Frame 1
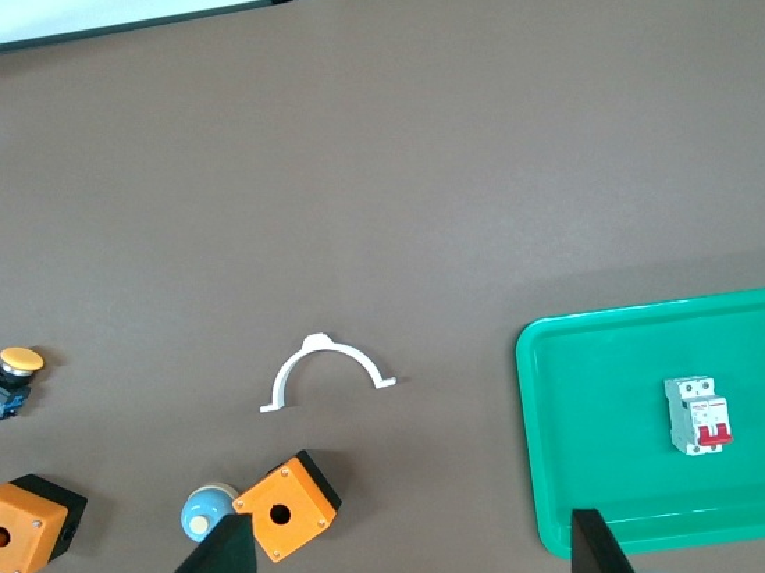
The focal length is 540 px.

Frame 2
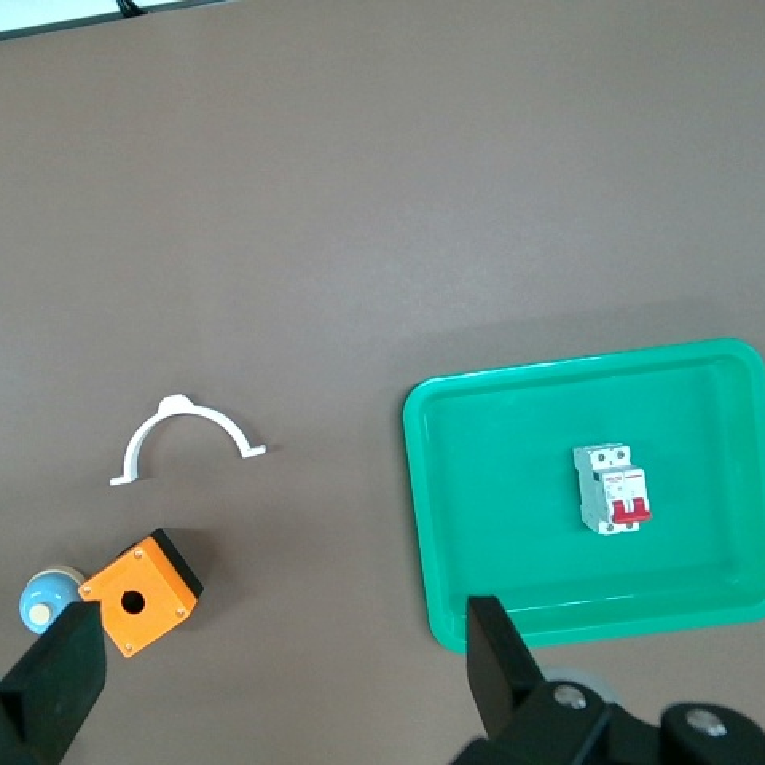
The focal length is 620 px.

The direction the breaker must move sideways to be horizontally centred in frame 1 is left.
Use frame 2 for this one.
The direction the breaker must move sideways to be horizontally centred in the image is left.
